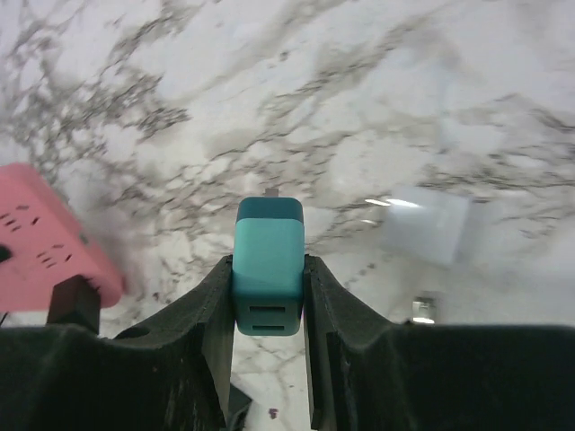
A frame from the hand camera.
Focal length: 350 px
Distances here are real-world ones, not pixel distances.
Kindly provide the distance between the spot at pixel column 425, row 300 and the spot at pixel column 403, row 403. No need to be exact.
Answer: About 21 centimetres
Measure the straight-line distance from the spot at pixel column 66, row 51 to the spot at pixel column 485, row 316. No need to be exact.
Answer: About 49 centimetres
Tell me: the spot at pixel column 381, row 130 or the spot at pixel column 278, row 163, which is nearer the camera?
Answer: The spot at pixel column 381, row 130
camera to the spot at pixel column 485, row 316 distance pls
No need to be exact.
Answer: About 20 centimetres
Range to the spot at pixel column 37, row 204? No need to be exact.
Answer: About 27 centimetres
Find the real distance, not the image one, between the spot at pixel column 381, row 130 and the spot at pixel column 278, row 163. No need to be exact.
Answer: About 8 centimetres
Under 10 centimetres from the camera, the spot at pixel column 425, row 300?
Answer: No
